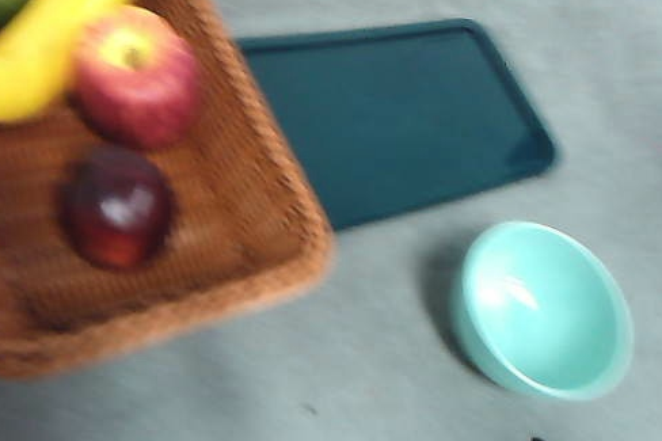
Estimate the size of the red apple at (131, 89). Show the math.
True span ≈ 7.0 cm
Edge pixels: (106, 133), (170, 26)
Apparent span = √((170 - 106)² + (133 - 26)²) = 125 px
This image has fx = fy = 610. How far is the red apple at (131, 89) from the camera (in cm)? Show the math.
Distance from the camera = focal length · true span / apparent span = 610 · 7.0 / 125 = 34.2 cm
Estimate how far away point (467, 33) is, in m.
0.562
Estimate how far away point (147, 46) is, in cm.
34.2
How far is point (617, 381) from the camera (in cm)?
47.0
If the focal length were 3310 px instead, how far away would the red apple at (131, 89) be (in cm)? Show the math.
Distance from the camera = focal length · true span / apparent span = 3310 · 7.0 / 125 = 185.4 cm
